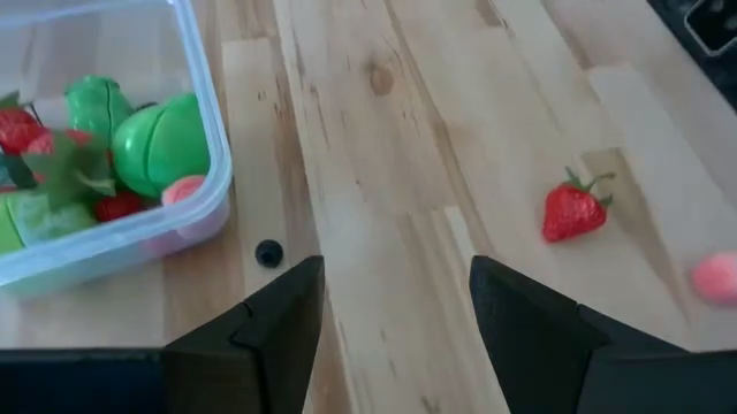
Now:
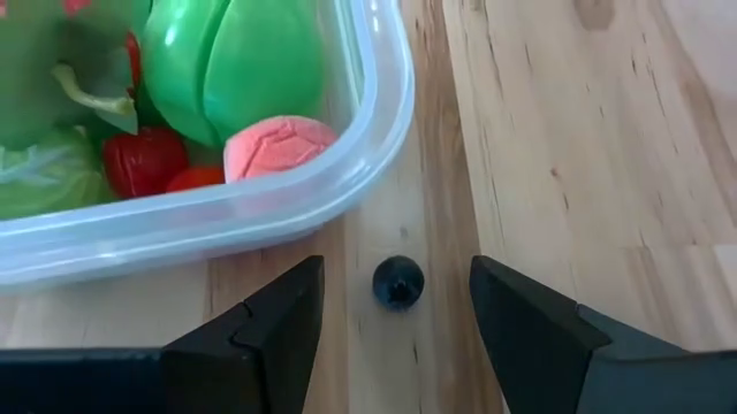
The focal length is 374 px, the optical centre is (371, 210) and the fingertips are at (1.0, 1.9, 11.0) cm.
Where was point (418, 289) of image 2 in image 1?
[279, 255]
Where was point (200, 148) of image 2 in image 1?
[148, 198]
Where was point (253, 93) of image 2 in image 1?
[174, 166]
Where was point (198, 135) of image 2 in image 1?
[147, 191]
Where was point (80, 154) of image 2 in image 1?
[85, 210]
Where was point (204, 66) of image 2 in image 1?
[147, 157]
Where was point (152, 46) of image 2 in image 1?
[119, 150]
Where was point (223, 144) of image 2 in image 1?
[161, 194]
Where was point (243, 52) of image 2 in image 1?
[166, 147]
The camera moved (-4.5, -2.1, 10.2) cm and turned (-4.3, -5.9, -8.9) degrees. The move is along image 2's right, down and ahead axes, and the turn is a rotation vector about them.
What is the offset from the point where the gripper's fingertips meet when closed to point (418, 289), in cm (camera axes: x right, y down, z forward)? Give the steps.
Same point in image 1: (279, 255)
Lens distortion: small
Corrected for the turn = (279, 255) rotated by (4.3, 5.9, 8.9) degrees = (316, 215)
Parallax in x = 316 - 418 = -102 px
Pixels from centre = 316 - 371 = -55 px
Depth = (focal length * move right - pixels from centre * move ahead) / parallax = (374 * (-4.5) - (-55) * 10.2) / (-102) = (-1683 - (-561)) / (-102) = -1122 / (-102) = 11.0 cm
Right of the camera = (x - centre x) * depth / focal length = (418 - 371) * 11.0 / 374 = 1.4 cm
Down from the camera = (y - centre y) * depth / focal length = (289 - 210) * 11.0 / 374 = 2.3 cm
Offset = (right, down, depth) - fingertips = (1.4, 2.3, 11.0) - (1.0, 1.9, 11.0) = (0.4, 0.4, 0.0) cm
Between the fingers? yes
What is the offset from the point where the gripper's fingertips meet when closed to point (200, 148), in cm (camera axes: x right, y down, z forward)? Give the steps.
Same point in image 1: (148, 198)
Lens distortion: small
Corrected for the turn = (148, 198) rotated by (4.3, 5.9, 8.9) degrees = (202, 141)
Parallax in y = 141 - 148 = -7 px, too small to triangulate
Depth ~ 10.9 cm
Right of the camera = (x - centre x) * depth / focal length = (200 - 371) * 10.9 / 374 = -5.0 cm
Down from the camera = (y - centre y) * depth / focal length = (148 - 210) * 10.9 / 374 = -1.8 cm
Offset = (right, down, depth) - fingertips = (-5.0, -1.8, 10.9) - (1.0, 1.9, 11.0) = (-6.0, -3.7, -0.1) cm
Between the fingers? no
